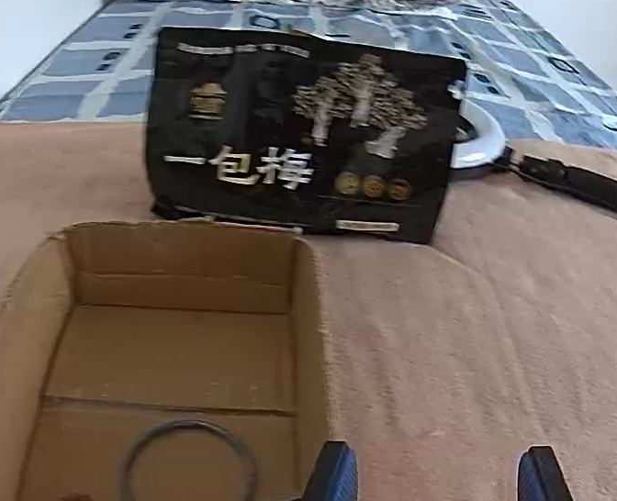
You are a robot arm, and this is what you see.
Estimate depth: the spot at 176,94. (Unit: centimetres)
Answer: It's 40.8 centimeters away.
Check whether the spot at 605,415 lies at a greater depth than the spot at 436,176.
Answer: No.
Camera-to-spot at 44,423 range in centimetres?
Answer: 29.1 centimeters or so.
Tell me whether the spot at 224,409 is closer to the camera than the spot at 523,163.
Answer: Yes.
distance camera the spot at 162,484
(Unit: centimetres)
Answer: 27.0 centimeters from the camera.
